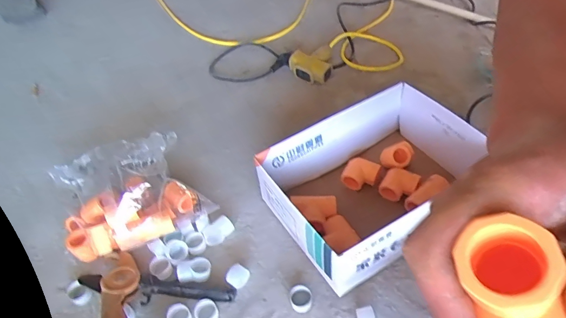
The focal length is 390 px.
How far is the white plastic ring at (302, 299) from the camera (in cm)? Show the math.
Opposite edges: (300, 284), (300, 313)
Real size ~ 3.7 cm
Size in the image = 313 - 284 = 29 px
Distance from the camera = focal length * real size / size in the image = 390 * 3.7 / 29 = 49.8 cm
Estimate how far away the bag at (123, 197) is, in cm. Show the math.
Opposite edges: (67, 250), (200, 193)
Real size ~ 21.1 cm
Size in the image = sqrt((200 - 67)**2 + (250 - 193)**2) = 145 px
Distance from the camera = focal length * real size / size in the image = 390 * 21.1 / 145 = 56.8 cm
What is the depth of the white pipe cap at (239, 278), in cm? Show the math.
Opposite edges: (244, 267), (231, 286)
Real size ~ 3.1 cm
Size in the image = sqrt((244 - 231)**2 + (286 - 267)**2) = 23 px
Distance from the camera = focal length * real size / size in the image = 390 * 3.1 / 23 = 52.6 cm
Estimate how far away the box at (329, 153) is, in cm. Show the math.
Opposite edges: (292, 238), (457, 115)
Real size ~ 29.4 cm
Size in the image = sqrt((457 - 292)**2 + (238 - 115)**2) = 206 px
Distance from the camera = focal length * real size / size in the image = 390 * 29.4 / 206 = 55.7 cm
